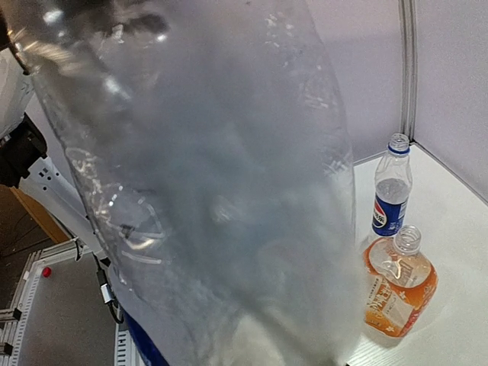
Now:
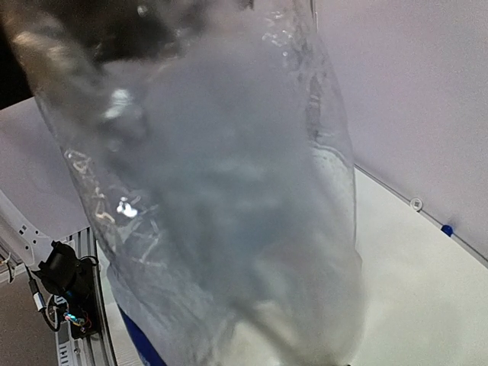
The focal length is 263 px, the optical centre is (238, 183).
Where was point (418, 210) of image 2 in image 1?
out of view
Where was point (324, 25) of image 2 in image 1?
[426, 10]
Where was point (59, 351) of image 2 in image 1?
[118, 339]
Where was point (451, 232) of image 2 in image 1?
out of view
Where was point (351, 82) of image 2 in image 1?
[455, 77]
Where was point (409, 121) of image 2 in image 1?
out of view
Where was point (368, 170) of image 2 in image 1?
[467, 177]
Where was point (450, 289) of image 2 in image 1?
out of view
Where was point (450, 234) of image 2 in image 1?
out of view
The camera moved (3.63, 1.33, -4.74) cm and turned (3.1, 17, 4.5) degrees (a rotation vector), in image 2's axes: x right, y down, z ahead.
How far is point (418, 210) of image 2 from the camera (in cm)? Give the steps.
Same point in image 1: out of view, so can't triangulate
Depth ≈ 51.1 cm
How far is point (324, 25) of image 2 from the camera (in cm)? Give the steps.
Same point in image 1: (426, 10)
Lens distortion: too large to triangulate
Depth ≈ 57.6 cm
